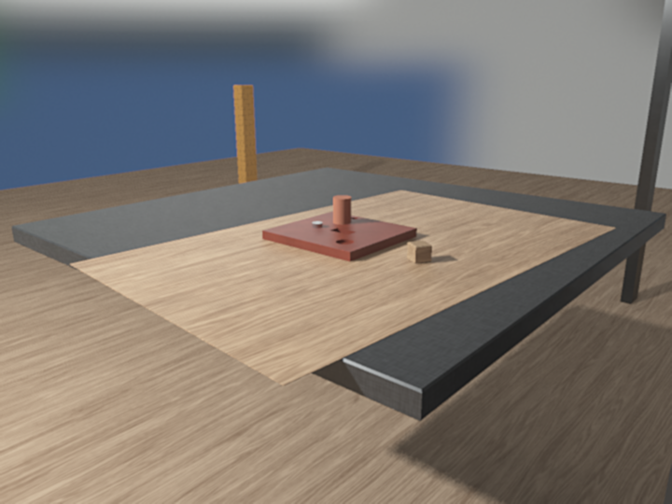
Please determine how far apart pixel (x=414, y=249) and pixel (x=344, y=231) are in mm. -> About 152 mm.
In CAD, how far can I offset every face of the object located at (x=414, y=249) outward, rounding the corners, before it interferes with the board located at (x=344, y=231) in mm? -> About 50 mm.
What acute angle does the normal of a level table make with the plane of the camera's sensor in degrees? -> About 17 degrees.
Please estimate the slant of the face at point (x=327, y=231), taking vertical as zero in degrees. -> About 89 degrees.
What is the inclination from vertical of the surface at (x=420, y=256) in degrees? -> About 0 degrees.
